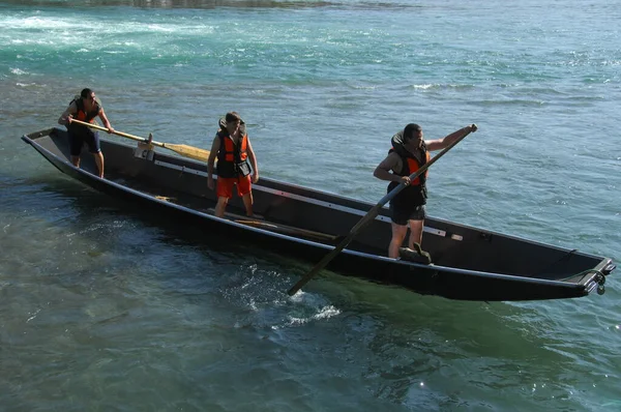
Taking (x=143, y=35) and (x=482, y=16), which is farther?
(x=482, y=16)

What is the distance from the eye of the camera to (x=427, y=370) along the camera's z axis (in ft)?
23.4

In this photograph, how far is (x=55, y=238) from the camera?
10008 mm

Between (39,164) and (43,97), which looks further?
(43,97)

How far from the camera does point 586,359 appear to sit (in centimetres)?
733

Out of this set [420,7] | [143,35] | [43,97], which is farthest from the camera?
[420,7]

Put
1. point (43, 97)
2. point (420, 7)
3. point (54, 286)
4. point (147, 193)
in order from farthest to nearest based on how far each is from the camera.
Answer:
point (420, 7), point (43, 97), point (147, 193), point (54, 286)

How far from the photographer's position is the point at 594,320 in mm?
8086

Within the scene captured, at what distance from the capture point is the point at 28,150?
1398 centimetres

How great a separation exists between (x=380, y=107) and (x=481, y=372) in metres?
12.3

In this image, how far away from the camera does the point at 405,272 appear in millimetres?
7801

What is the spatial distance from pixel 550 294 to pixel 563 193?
5864mm

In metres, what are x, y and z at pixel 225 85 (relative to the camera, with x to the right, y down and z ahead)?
(-2.64, -3.73, 21.22)

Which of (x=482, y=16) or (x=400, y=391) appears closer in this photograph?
(x=400, y=391)

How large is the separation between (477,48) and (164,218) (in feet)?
67.0

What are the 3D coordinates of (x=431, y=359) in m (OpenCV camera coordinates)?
(1.28, 1.63, 7.30)

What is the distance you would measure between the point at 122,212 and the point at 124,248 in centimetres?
141

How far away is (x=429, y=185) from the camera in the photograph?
1248 centimetres

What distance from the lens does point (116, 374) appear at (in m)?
6.93

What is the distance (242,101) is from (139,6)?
21344 mm

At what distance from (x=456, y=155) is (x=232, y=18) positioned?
23512 millimetres

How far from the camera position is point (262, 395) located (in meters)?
6.70

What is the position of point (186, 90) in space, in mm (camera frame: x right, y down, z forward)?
(-3653, -3408, 20281)
